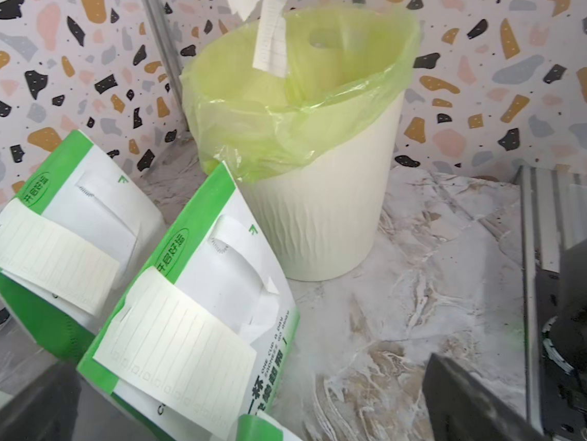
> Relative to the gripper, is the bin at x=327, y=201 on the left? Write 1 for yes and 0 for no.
0
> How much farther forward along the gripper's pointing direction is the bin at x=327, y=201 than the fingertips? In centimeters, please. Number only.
29.3
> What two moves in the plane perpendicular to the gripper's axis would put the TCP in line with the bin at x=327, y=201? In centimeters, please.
8.7 to the right and 11.9 down
